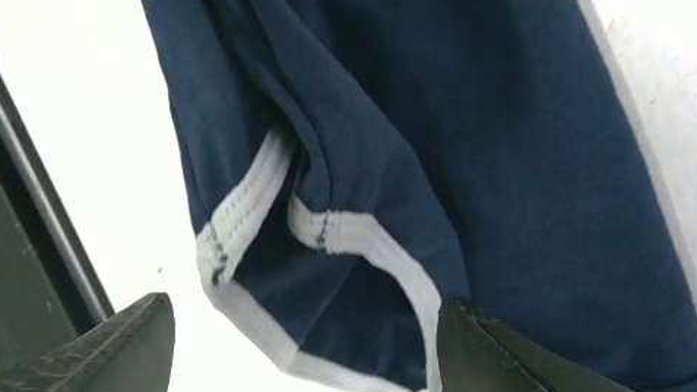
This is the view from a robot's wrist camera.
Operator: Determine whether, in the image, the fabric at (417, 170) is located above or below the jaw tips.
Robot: Above
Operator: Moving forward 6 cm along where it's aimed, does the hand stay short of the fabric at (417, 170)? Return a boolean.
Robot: False
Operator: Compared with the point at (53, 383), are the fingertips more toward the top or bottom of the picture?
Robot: Top
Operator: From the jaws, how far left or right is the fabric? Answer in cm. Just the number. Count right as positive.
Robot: +3.0
